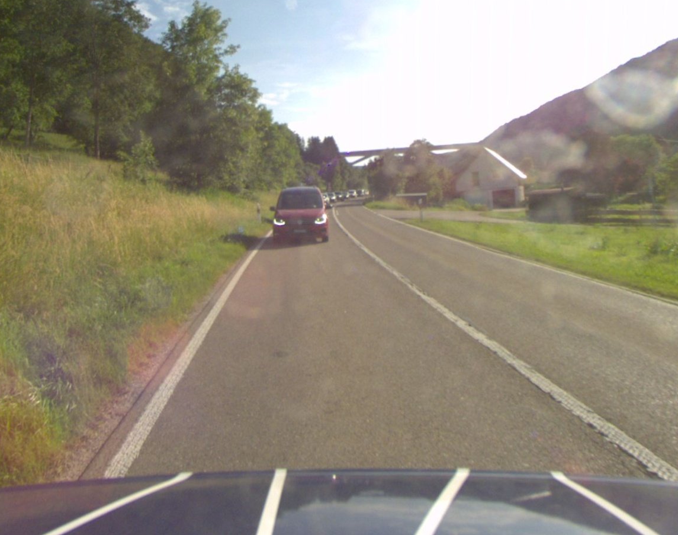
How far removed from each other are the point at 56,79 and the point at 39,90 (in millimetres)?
6257

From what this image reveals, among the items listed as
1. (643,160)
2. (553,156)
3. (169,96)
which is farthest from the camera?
(553,156)

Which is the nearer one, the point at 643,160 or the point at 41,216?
the point at 41,216

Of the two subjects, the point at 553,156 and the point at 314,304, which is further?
the point at 553,156

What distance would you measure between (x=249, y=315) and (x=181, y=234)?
10001mm

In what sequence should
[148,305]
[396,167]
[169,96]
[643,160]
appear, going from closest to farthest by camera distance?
[148,305] < [169,96] < [396,167] < [643,160]

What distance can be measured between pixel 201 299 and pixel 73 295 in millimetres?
1911

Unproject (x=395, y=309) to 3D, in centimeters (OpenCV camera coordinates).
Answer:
(73, 56, 777)

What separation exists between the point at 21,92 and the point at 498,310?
57.8m

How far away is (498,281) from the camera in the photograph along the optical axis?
386 inches

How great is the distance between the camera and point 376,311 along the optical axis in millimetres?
7716

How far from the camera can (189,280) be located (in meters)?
9.41

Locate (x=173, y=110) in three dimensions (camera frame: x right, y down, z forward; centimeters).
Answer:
(-1096, -1022, 3337)

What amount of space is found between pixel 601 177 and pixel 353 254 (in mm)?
65169

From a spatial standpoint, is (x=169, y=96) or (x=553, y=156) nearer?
(x=169, y=96)

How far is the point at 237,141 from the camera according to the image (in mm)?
33318

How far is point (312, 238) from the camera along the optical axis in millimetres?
16612

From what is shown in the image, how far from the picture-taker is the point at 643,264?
13181mm

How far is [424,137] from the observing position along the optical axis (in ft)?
215

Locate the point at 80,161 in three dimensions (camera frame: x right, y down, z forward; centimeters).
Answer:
(-2162, -869, 4200)

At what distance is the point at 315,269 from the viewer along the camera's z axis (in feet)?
38.8

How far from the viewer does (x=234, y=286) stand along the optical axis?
986cm

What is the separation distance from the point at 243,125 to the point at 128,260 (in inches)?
1072
